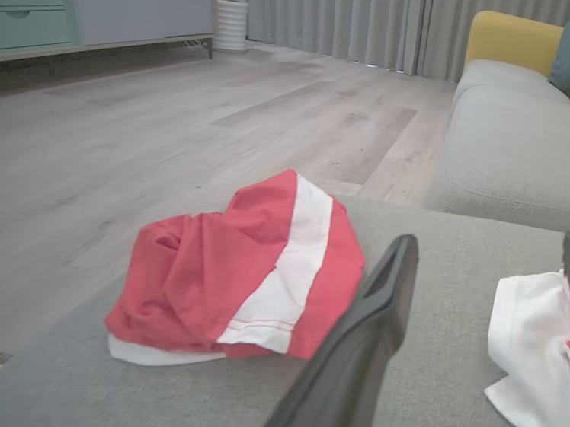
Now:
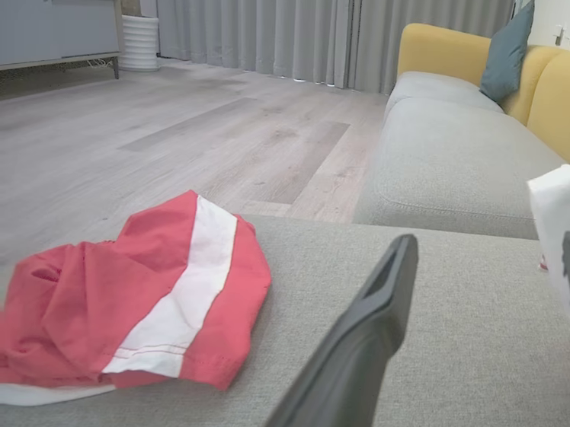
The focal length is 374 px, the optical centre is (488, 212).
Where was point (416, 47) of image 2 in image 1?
[485, 35]
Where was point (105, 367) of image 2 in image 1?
[219, 337]
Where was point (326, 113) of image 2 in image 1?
[395, 98]
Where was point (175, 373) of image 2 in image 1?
[284, 349]
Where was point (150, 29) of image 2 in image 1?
[241, 13]
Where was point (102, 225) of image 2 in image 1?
[195, 193]
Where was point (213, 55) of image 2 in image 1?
[295, 39]
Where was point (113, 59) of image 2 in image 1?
[207, 40]
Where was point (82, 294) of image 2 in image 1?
[200, 264]
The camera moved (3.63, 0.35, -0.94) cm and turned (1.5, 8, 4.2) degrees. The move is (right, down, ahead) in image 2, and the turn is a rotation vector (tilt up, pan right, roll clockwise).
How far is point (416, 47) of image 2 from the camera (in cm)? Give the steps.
Match in image 1: (485, 35)
Lens distortion: small
Without the rotation = (485, 35) rotated by (-1.5, -8, -4.2) degrees = (420, 47)
Shift in x = 420 - 416 = 4 px, too small to triangulate
Depth ≈ 272.1 cm
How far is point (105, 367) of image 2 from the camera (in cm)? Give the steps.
Match in image 1: (219, 337)
Lens distortion: too large to triangulate
Depth ≈ 20.1 cm
